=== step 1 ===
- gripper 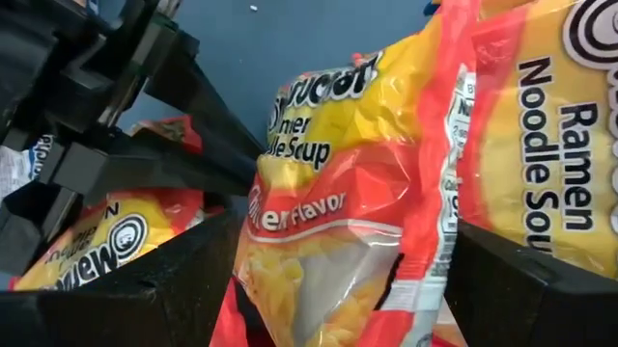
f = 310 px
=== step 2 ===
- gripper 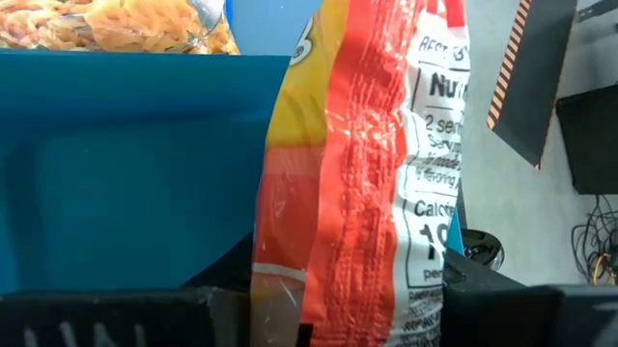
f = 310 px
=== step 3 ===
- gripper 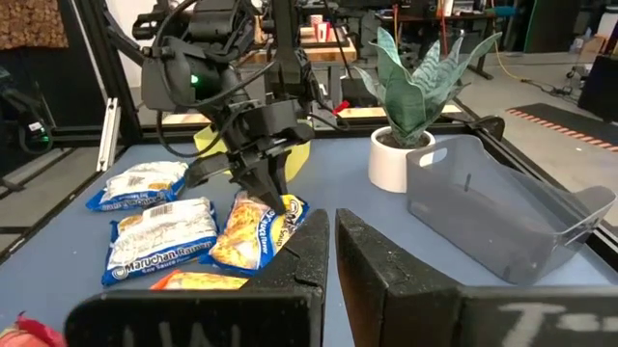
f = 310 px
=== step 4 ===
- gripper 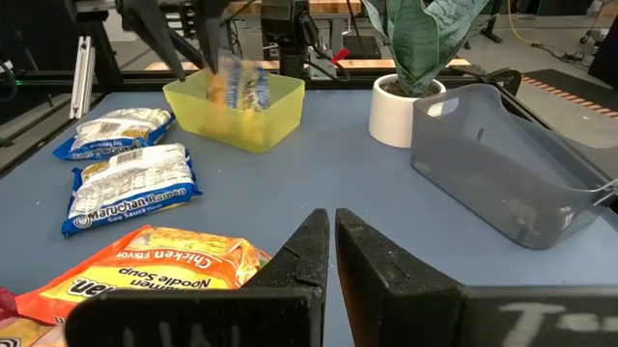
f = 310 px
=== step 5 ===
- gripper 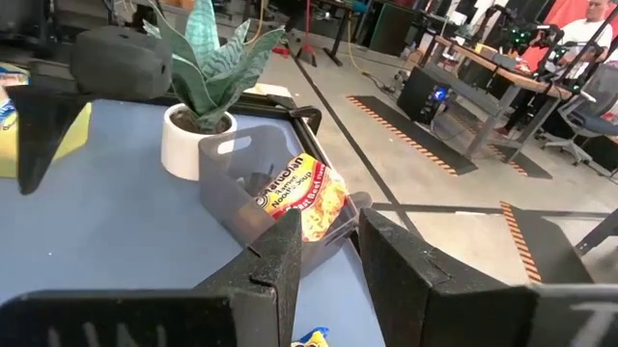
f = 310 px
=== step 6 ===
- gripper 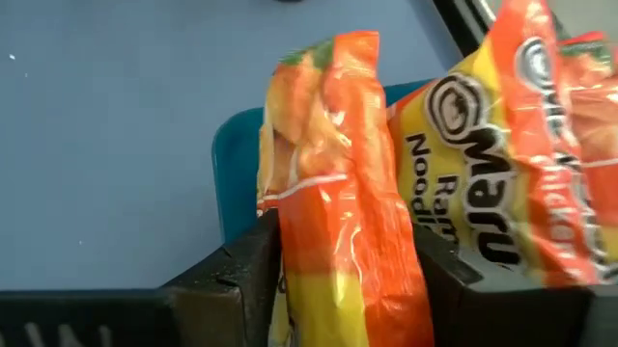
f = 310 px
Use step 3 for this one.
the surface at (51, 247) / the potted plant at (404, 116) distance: 50.5 cm
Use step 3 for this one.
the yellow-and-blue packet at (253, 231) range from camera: 36.7 cm
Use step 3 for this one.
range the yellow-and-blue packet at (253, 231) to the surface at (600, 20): 509.1 cm
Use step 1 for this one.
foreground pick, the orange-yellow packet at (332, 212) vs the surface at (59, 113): the orange-yellow packet at (332, 212)
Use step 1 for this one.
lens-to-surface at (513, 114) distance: 10.1 cm
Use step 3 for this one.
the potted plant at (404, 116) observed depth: 43.8 cm
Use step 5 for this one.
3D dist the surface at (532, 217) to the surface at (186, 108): 271.9 cm
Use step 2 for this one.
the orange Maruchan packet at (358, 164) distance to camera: 5.6 cm
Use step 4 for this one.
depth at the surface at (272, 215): 33.8 cm
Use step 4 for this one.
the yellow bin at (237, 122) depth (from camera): 42.0 cm
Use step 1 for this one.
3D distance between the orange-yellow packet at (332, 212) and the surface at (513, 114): 6.7 cm
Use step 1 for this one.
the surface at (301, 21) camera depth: 18.7 cm
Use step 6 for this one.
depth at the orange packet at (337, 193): 7.7 cm
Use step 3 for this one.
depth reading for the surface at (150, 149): 67.0 cm
